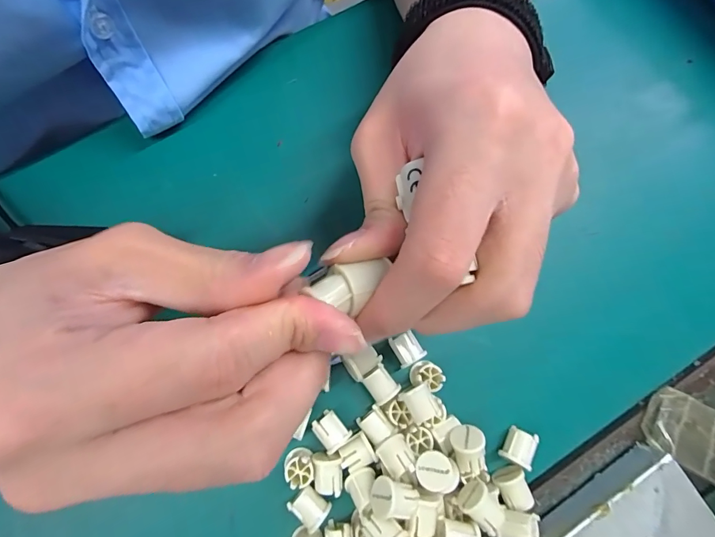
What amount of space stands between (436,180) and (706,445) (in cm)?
22.2

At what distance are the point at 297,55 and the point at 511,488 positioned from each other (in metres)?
0.284

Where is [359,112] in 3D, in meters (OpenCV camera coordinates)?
(0.001, -0.101, 0.250)

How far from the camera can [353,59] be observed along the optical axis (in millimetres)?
258

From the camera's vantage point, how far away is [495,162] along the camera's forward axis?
0.364ft

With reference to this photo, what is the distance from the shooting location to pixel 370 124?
0.482ft

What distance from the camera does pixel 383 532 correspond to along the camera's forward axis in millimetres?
183

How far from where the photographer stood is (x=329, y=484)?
0.655ft

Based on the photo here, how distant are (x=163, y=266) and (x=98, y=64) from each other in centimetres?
14.9

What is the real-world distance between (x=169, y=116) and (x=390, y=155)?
0.508ft

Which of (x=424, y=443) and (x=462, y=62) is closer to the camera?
(x=462, y=62)

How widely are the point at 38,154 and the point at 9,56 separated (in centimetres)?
8.4

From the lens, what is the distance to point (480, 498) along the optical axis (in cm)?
19.2

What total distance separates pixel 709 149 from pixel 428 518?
30.1 cm

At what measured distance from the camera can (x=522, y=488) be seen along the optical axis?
0.211 m

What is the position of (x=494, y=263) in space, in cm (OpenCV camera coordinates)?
(4.1, -0.2, 12.2)

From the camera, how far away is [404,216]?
0.445 feet

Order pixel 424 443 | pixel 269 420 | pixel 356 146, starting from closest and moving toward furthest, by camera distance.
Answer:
pixel 269 420
pixel 356 146
pixel 424 443

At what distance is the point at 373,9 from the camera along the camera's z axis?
26.4 centimetres

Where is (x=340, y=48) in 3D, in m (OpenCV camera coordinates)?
(-0.012, -0.149, 0.260)

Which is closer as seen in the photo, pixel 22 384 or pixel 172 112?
pixel 22 384

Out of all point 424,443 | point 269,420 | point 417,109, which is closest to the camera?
point 269,420
